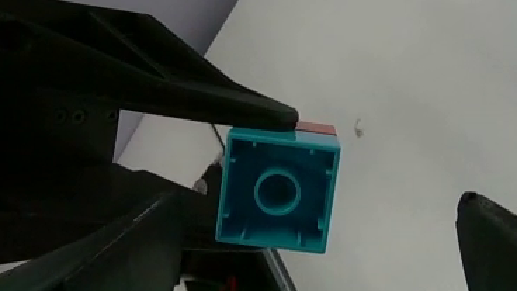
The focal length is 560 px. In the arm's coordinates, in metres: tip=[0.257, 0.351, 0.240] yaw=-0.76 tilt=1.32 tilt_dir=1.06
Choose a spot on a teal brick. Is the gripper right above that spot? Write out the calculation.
Teal brick: at (280, 190)
Going straight down, the gripper lands at: (334, 208)
Offset right in the picture ≈ -0.014 m
Offset up in the picture ≈ 0.006 m
Picture right, in the arm's axes = (cos(yaw), sin(yaw)) = (cos(-0.76), sin(-0.76)) = (0.725, -0.689)
Picture up, in the arm's axes = (-sin(yaw), cos(yaw)) = (0.689, 0.725)
Move = offset right × picture right + offset up × picture up = -0.014 × (0.725, -0.689) + 0.006 × (0.689, 0.725) = (-0.006, 0.014) m
Target = tip + move = (0.257, 0.351) + (-0.006, 0.014) = (0.251, 0.365) m
Distance to move = √((-0.006)² + 0.014²) = 0.015 m
Lined up (within 0.02 m)? 0.015 < 0.02, so yes
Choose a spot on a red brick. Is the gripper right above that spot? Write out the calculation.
Red brick: at (319, 130)
Going straight down, the gripper lands at: (334, 208)
Offset right in the picture ≈ -0.011 m
Offset up in the picture ≈ 0.027 m
Picture right, in the arm's axes = (cos(yaw), sin(yaw)) = (cos(-0.76), sin(-0.76)) = (0.725, -0.689)
Picture up, in the arm's axes = (-sin(yaw), cos(yaw)) = (0.689, 0.725)
Move = offset right × picture right + offset up × picture up = -0.011 × (0.725, -0.689) + 0.027 × (0.689, 0.725) = (0.011, 0.027) m
Target = tip + move = (0.257, 0.351) + (0.011, 0.027) = (0.268, 0.378) m
Distance to move = √(0.011² + 0.027²) = 0.029 m
Lined up (within 0.02 m)? 0.029 ≥ 0.02, so no
